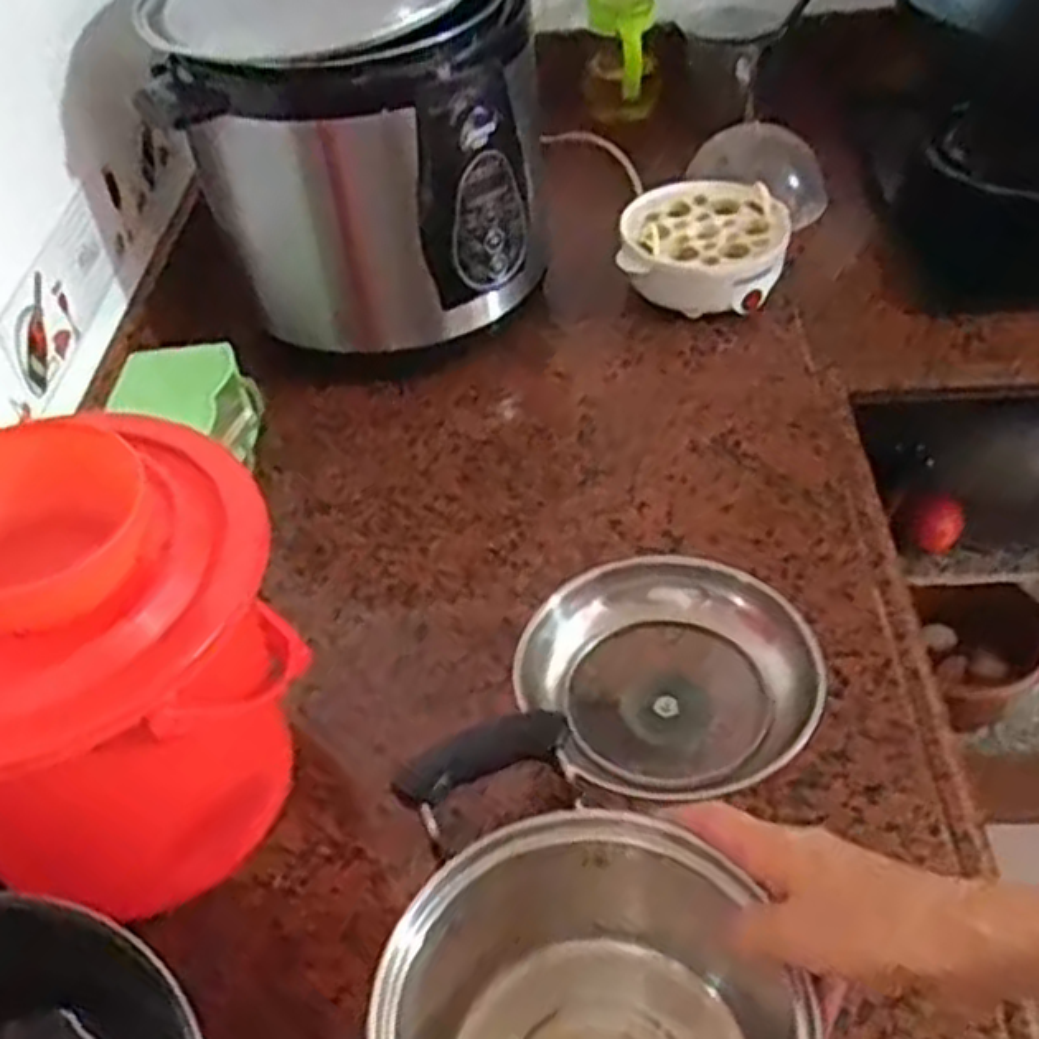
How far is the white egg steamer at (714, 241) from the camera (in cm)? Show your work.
Opposite edges: (616, 253), (787, 253)
True size ≈ 15.1 cm
Apparent size = 787 - 616 = 171 px
Focal length ≈ 1090 px
Distance = focal length × true size / apparent size = 1090 × 15.1 / 171 = 96.3 cm
